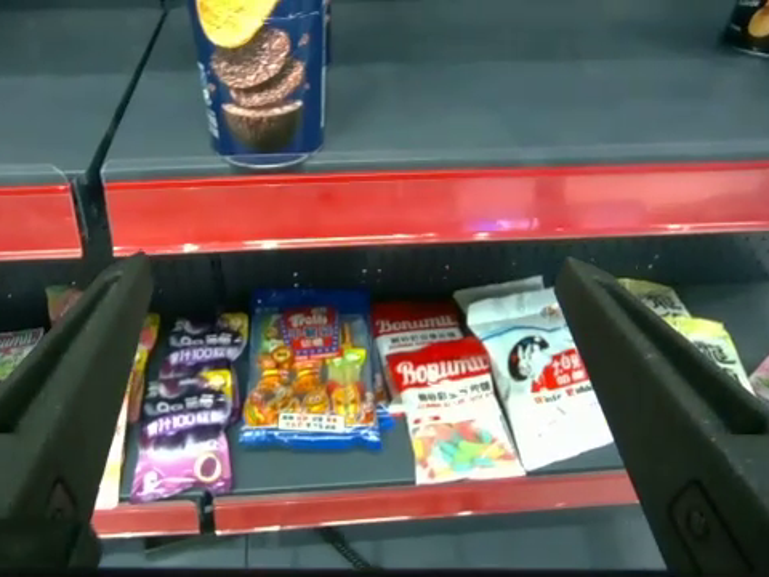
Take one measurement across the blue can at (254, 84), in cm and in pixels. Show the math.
True span ≈ 6.1 cm
Edge pixels: (202, 84), (324, 84)
Apparent span = 324 - 202 = 122 px
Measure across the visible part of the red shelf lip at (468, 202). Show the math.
True span ≈ 4.0 cm
Edge pixels: (468, 171), (470, 241)
Apparent span = sqrt((470 - 468)^2 + (241 - 171)^2) = 70 px
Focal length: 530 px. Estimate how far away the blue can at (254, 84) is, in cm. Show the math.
Depth = focal length * true span / apparent span = 530 * 6.1 / 122 = 26.5 cm
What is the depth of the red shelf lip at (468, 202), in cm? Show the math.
Depth = focal length * true span / apparent span = 530 * 4.0 / 70 = 30.3 cm
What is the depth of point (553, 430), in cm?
61.0
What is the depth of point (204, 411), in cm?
63.2
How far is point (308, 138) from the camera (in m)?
0.28
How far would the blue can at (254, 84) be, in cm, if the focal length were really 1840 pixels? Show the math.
Depth = focal length * true span / apparent span = 1840 * 6.1 / 122 = 92.0 cm
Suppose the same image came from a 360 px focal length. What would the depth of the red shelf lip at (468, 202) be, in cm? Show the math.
Depth = focal length * true span / apparent span = 360 * 4.0 / 70 = 20.6 cm
